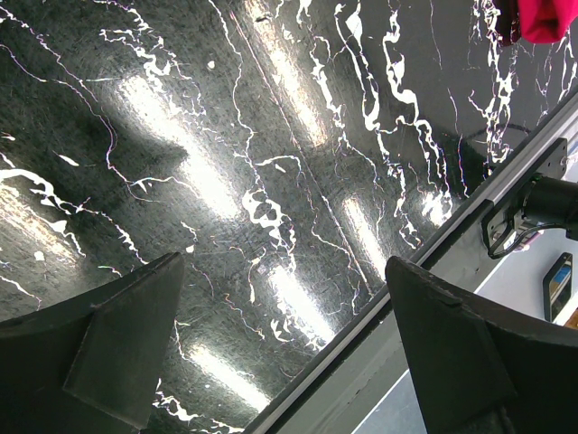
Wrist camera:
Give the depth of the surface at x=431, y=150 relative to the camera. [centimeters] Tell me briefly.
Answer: Looks like 37 centimeters.
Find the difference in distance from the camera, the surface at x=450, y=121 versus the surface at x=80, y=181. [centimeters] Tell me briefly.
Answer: Close to 16 centimeters.
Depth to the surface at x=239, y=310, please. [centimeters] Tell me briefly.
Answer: Somewhere near 30 centimeters.
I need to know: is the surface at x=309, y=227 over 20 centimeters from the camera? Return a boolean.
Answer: True
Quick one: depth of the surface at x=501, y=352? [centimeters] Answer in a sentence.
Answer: Its depth is about 7 centimeters.
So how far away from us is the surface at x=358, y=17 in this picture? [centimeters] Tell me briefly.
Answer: Close to 27 centimeters.
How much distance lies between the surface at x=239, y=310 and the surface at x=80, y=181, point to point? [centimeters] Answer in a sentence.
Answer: I get 16 centimeters.
